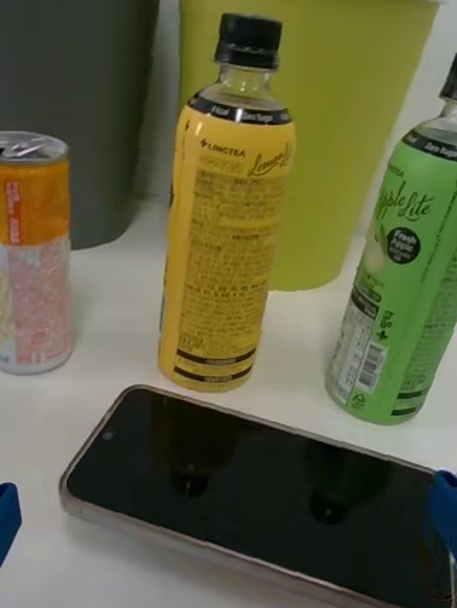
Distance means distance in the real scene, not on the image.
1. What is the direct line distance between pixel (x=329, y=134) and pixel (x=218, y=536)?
approx. 30.5 cm
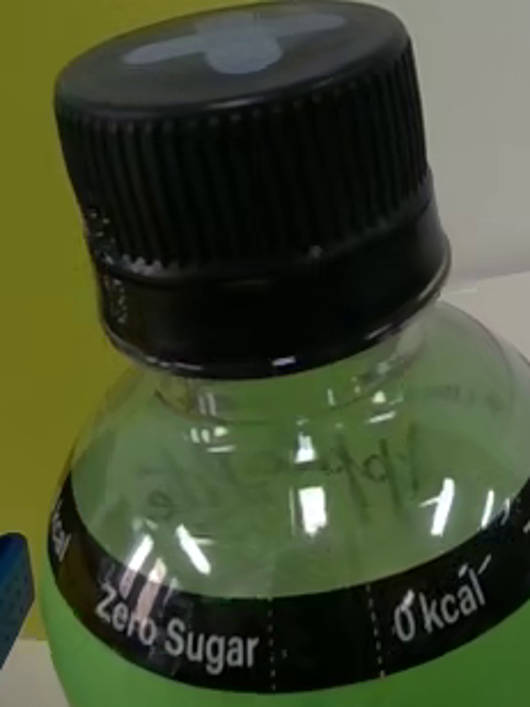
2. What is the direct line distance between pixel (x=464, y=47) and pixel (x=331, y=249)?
approx. 33.8 cm
